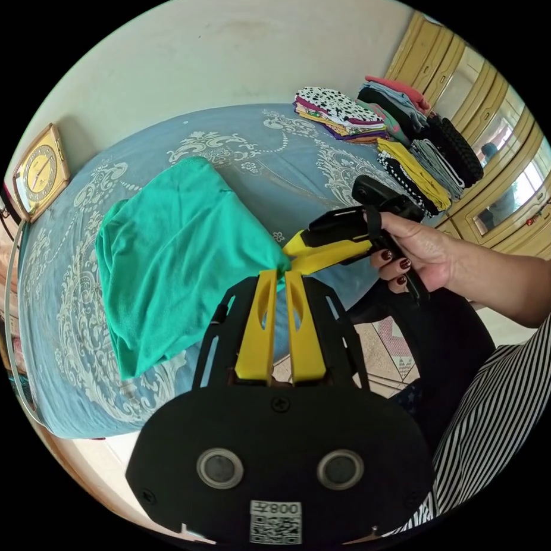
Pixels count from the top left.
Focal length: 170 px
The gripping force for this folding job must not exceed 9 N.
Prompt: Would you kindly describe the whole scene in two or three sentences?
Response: A green piece of fabric lies on a blue patterned bedspread, with two black and yellow grippers meeting at its edge. A person with dark nail polish holds one of the grippers. Folded fabrics are stacked at the far side, near a wooden cabinet, and a clock stands on the left.

Prompt: Work out whether the point near (x=172, y=255) or the blue bedspread near (x=325, y=166) is the more distant one.
Response: the blue bedspread

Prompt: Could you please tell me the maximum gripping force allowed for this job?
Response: The maximum gripping force allowed is 9 N.

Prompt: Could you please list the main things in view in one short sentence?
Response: There is a green cloth, stacks of folded fabric, a clock, a wooden cabinet, two grippers with yellow jaws and a person's arm.

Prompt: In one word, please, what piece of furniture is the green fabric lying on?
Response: Bed

